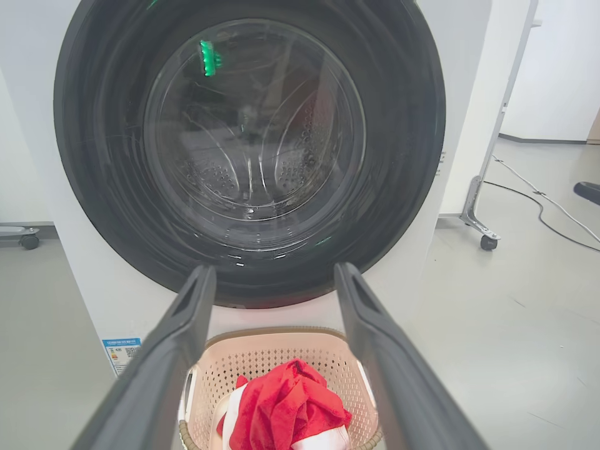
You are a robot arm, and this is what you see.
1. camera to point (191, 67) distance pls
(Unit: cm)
about 35.8 centimeters
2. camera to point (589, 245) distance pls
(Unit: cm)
about 116.5 centimeters
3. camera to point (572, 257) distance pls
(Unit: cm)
about 107.9 centimeters
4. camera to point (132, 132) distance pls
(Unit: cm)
about 36.3 centimeters
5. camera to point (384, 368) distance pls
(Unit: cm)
about 7.1 centimeters
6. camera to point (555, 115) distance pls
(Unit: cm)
about 279.5 centimeters
